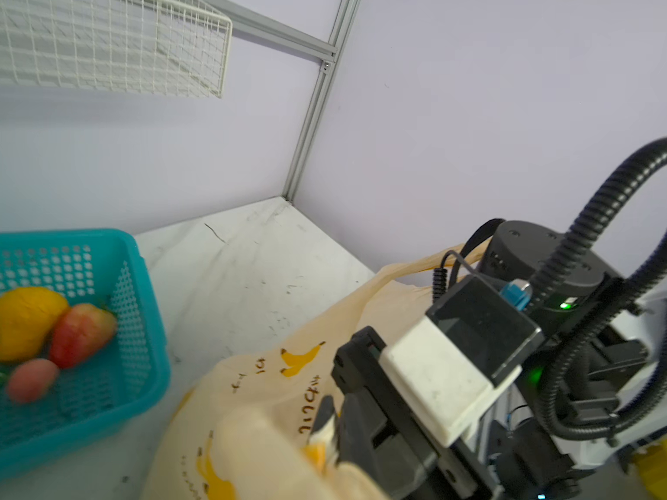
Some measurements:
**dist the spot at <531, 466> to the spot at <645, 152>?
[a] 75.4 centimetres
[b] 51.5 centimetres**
[b]

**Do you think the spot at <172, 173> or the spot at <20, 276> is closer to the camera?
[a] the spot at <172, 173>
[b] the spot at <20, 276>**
[b]

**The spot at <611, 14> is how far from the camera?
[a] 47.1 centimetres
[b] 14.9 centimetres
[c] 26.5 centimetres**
[a]

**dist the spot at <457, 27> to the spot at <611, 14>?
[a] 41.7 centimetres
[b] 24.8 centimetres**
[b]

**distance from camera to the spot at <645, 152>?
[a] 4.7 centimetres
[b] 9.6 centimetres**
[b]

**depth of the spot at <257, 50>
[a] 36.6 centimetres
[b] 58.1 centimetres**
[b]

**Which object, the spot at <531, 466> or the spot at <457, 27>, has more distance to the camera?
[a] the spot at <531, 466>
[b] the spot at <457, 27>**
[b]

